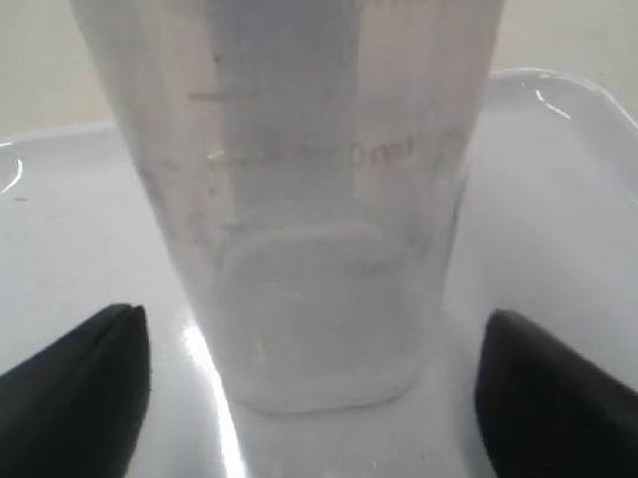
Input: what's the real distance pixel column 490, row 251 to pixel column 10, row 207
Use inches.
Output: 6.7
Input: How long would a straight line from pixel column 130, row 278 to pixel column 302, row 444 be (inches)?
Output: 3.1
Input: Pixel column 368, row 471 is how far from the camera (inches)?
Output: 5.8
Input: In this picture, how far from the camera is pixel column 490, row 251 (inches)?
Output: 7.4
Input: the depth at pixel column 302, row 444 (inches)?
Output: 6.0
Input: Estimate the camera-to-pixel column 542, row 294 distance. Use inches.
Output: 6.9
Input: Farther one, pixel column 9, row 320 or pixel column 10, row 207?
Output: pixel column 10, row 207
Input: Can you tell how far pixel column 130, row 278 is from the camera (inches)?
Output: 7.6
